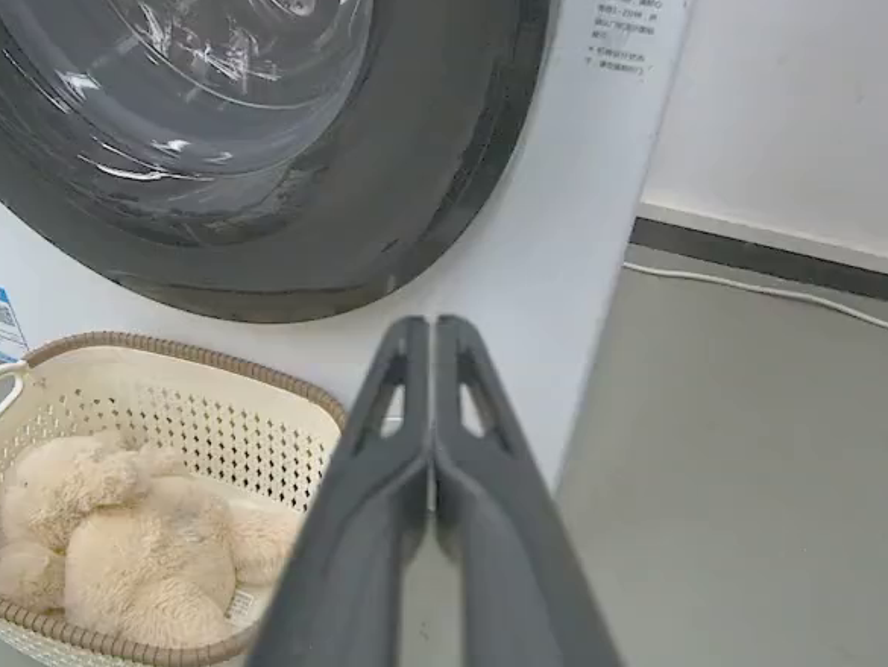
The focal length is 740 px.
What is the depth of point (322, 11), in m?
0.457
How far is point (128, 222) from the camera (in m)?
0.517
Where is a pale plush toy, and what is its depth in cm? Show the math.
Location: (164, 547)
Endpoints: (83, 518), (232, 591)
Size in the image = sqrt((232 - 83)^2 + (591 - 518)^2) = 166 px
Real size: about 12.1 cm
Distance = focal length * real size / size in the image = 740 * 12.1 / 166 = 53.9 cm
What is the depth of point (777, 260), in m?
0.957
